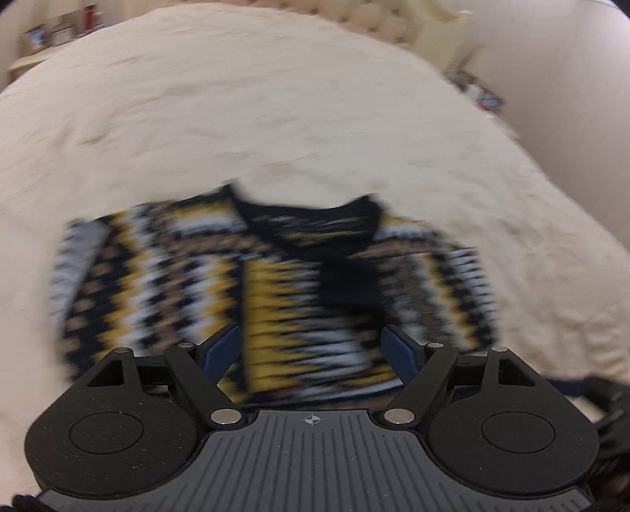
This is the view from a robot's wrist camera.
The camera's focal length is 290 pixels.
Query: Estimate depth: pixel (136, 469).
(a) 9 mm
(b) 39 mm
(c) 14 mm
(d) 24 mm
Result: b
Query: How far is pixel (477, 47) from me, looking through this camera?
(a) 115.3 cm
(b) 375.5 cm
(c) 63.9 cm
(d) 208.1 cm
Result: a
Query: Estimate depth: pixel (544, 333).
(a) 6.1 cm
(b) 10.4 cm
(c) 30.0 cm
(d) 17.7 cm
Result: c
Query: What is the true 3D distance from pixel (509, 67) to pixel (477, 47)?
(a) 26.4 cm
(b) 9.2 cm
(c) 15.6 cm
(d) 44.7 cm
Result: a
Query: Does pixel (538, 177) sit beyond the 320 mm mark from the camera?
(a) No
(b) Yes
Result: b
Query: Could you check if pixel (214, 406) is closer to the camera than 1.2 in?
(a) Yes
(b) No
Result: b
